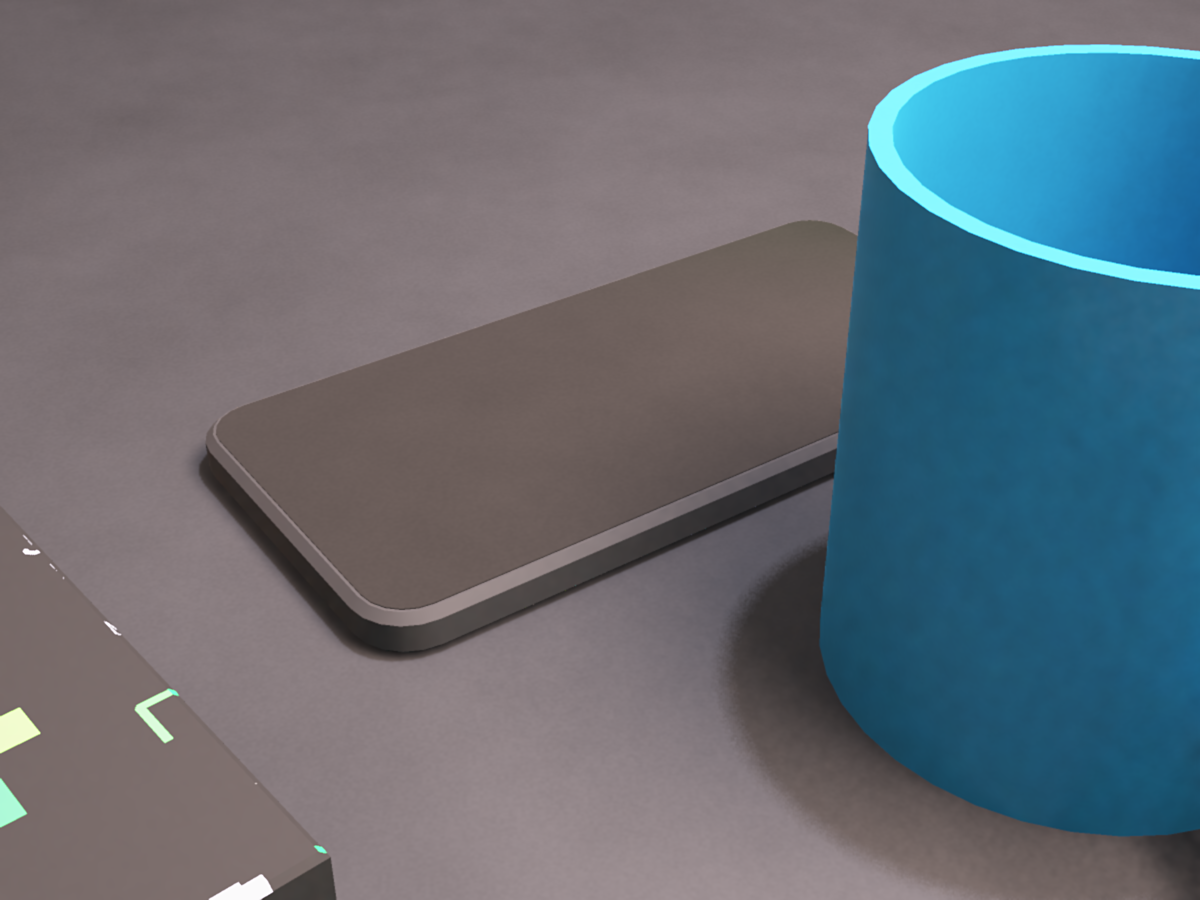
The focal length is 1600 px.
Operator: What's the camera's distance to the spot at (959,768)?
(A) 14.6 centimeters
(B) 21.7 centimeters
Robot: (B)
Operator: Find the distance between the spot at (1142,314) and the camera.
(A) 26.9 centimeters
(B) 17.2 centimeters
Robot: (B)
Operator: The phone at (552,437) is how far from the camera?
(A) 39.4 centimeters
(B) 27.9 centimeters
(C) 55.7 centimeters
(D) 19.8 centimeters
Robot: (B)
Operator: is the spot at (751,502) more distant from the lens than the spot at (1191,119)
(A) No
(B) Yes
Robot: (B)
Operator: Which is further off, the spot at (896,79) or the spot at (631,570)?
(A) the spot at (631,570)
(B) the spot at (896,79)
Robot: (B)
Operator: the depth at the spot at (284,839)?
(A) 52.4 centimeters
(B) 94.1 centimeters
(C) 29.2 centimeters
(D) 16.3 centimeters
Robot: (D)
